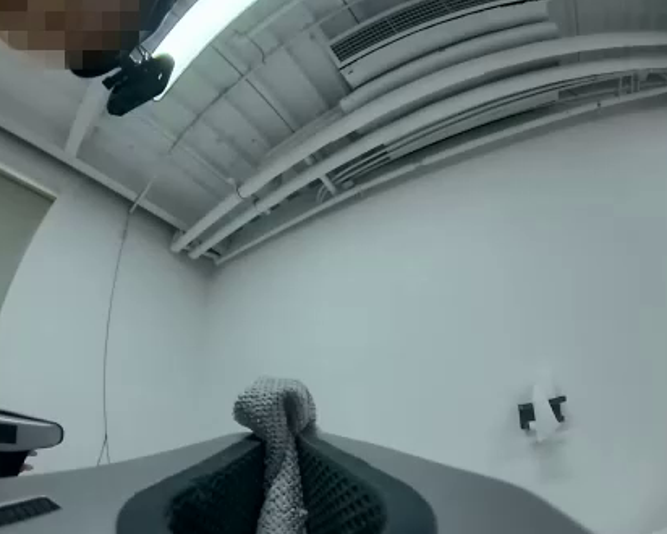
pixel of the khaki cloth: khaki cloth not found
grey knitted cloth in view: yes
